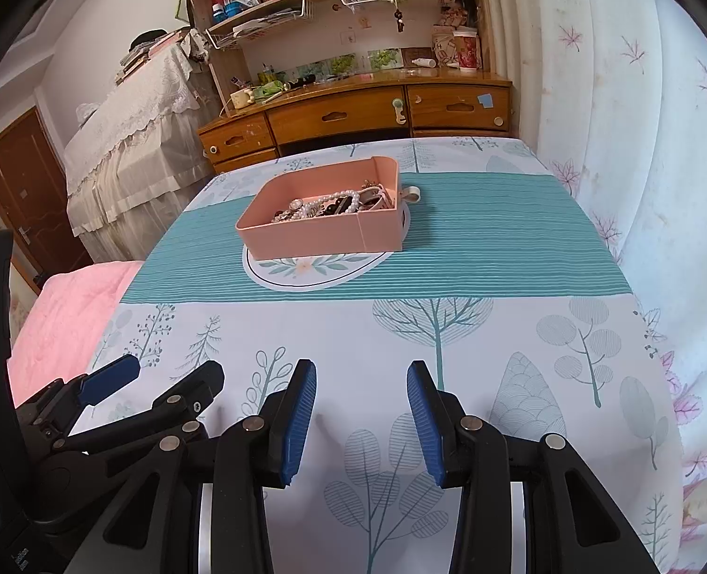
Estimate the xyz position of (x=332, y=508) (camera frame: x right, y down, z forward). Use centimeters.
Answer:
(-1.4, 13.6, 13.8)

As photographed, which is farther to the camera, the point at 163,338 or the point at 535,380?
the point at 163,338

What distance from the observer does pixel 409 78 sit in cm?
73.7

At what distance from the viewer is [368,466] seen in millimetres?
155

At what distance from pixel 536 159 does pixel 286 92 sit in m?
1.037

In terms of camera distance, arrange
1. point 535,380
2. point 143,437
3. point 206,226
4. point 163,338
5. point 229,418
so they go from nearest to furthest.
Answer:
1. point 143,437
2. point 535,380
3. point 229,418
4. point 163,338
5. point 206,226

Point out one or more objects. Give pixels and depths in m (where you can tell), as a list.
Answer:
- pink box [320, 237]: 0.282 m
- white curtain [630, 118]

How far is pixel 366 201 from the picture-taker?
13.02 inches

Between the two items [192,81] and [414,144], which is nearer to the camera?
[414,144]

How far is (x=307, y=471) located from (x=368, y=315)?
0.131 metres

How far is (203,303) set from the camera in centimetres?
29.2

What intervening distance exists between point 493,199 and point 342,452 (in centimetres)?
31.7

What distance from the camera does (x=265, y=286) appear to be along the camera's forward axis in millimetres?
287

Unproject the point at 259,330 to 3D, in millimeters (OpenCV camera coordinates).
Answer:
(-85, 39, 248)

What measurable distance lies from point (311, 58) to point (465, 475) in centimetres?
162.3

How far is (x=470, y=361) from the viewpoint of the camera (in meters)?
0.189

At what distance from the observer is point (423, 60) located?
3.171 ft

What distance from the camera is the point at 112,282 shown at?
657mm
